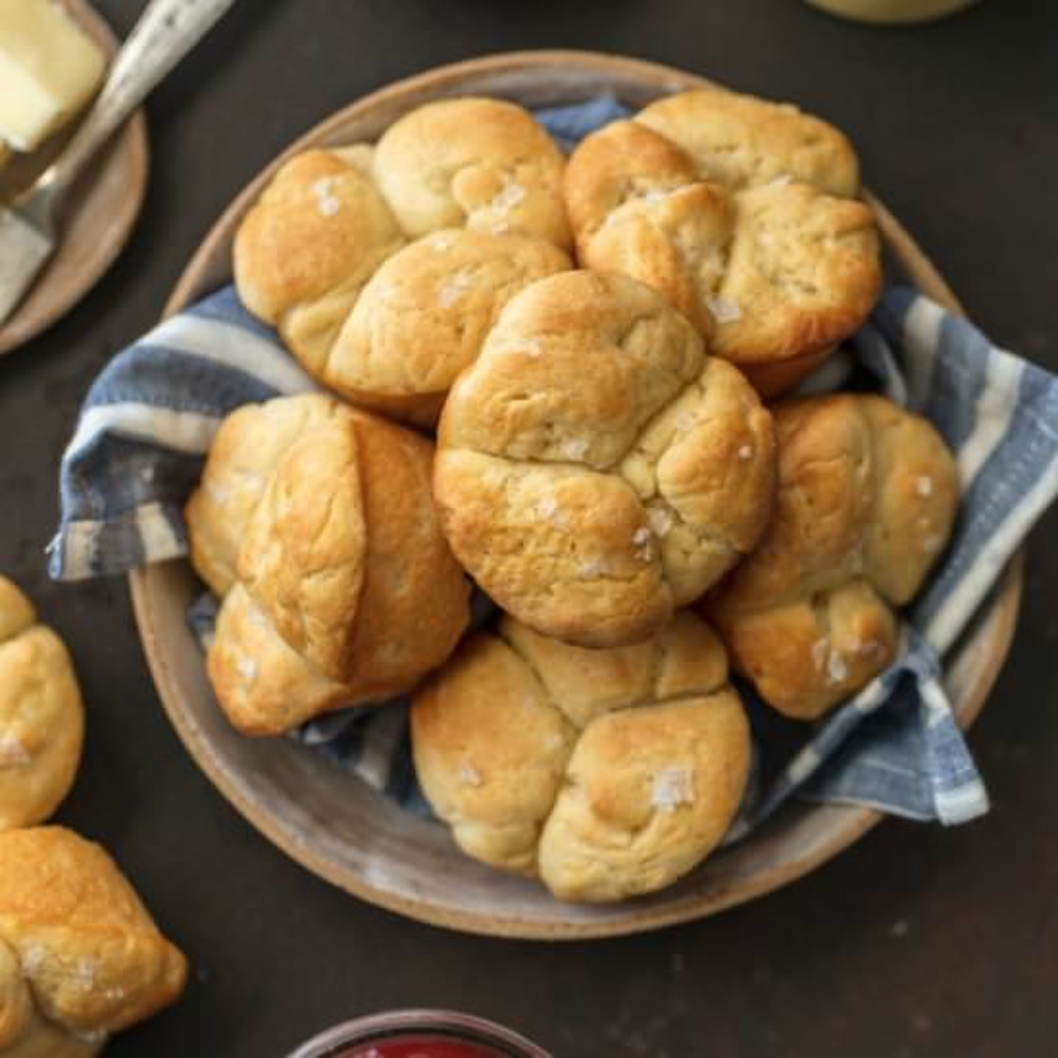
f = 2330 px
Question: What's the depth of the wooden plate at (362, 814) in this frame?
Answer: 553mm

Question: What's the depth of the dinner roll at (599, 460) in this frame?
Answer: 476mm

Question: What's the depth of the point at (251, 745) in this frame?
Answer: 547mm

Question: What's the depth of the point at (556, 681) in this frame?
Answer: 516mm

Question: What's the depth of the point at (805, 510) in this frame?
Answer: 504mm

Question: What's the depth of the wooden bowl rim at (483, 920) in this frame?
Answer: 537mm

